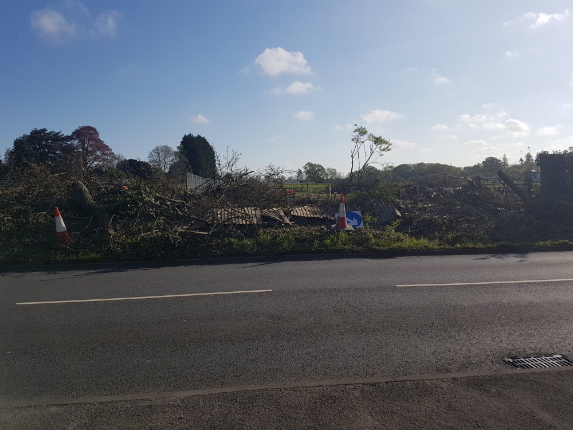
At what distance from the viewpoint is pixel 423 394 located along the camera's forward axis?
3.46 metres

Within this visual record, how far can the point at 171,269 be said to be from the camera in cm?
948

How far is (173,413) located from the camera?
3229mm

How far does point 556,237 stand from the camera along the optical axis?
12.9 m

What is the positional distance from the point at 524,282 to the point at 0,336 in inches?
343

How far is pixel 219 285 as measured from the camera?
7.61 meters

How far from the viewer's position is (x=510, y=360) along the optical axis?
13.5ft

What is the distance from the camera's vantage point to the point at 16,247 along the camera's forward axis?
34.8ft

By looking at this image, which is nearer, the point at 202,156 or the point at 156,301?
the point at 156,301

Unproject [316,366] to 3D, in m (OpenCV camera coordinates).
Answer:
(0.32, 1.60, 4.06)

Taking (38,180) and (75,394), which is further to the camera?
(38,180)

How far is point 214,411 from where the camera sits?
325 centimetres

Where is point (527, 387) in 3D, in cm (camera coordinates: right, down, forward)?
(223, 160, 356)

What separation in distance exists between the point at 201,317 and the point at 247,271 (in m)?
3.30

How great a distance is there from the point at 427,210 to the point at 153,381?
14.1 meters

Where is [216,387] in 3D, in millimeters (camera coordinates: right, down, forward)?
(-668, 1644, 3652)

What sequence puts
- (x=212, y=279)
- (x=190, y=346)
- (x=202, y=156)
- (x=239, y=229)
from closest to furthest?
(x=190, y=346), (x=212, y=279), (x=239, y=229), (x=202, y=156)

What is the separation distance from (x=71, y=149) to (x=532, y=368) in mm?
49941

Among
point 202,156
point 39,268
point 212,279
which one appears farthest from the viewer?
point 202,156

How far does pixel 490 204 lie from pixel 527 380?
14622 mm

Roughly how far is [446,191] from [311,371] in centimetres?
1627

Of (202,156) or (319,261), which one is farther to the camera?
(202,156)

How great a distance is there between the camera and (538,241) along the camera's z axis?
40.2 ft
